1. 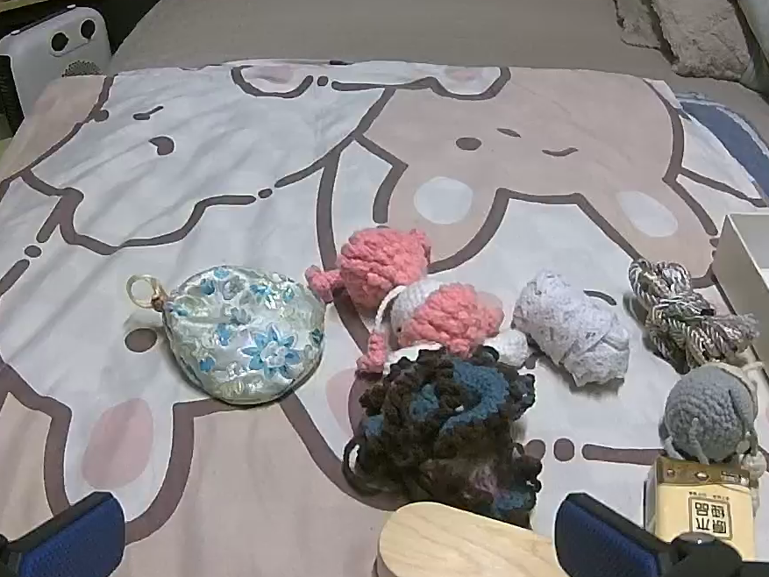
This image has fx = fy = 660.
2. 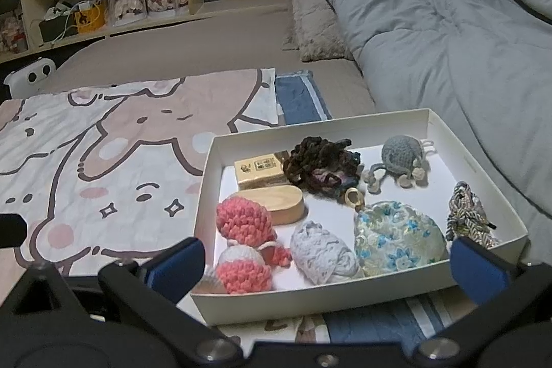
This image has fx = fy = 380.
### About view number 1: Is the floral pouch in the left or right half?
left

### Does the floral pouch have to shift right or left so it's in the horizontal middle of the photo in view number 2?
left

